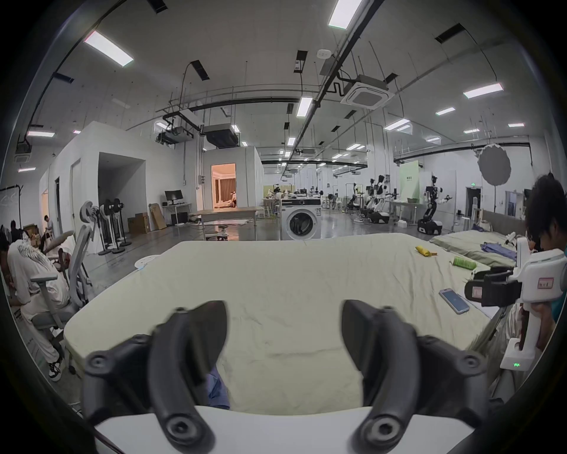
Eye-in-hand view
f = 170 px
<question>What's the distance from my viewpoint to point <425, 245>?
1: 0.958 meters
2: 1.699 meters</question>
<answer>1</answer>
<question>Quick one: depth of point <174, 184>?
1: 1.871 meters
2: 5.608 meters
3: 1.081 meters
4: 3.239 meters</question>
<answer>2</answer>
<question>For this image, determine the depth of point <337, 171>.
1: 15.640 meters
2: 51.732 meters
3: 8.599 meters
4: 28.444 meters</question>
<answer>3</answer>
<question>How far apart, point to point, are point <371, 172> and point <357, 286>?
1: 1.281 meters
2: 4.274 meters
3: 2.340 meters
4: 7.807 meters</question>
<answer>4</answer>
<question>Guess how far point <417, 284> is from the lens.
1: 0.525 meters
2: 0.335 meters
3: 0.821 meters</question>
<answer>1</answer>
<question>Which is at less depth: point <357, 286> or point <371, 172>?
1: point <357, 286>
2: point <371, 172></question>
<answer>1</answer>
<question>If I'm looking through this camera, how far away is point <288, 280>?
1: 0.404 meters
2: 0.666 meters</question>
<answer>2</answer>
